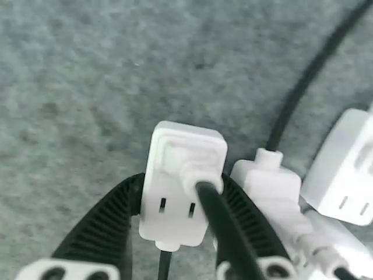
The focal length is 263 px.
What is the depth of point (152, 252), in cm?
14.6
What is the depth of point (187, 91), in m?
0.120
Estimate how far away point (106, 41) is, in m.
0.112
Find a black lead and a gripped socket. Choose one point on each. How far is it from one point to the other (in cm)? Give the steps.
Black lead: pixel (218, 228), depth ~ 6.8 cm
Gripped socket: pixel (178, 149), depth ~ 10.6 cm
Difference across the image ~ 2.2 cm
Depth difference = 10.6 - 6.8 = 3.8 cm
Straight-line distance = sqrt(difference across the image**2 + depth difference**2) = sqrt(2.2**2 + 3.8**2) = 4.4 cm
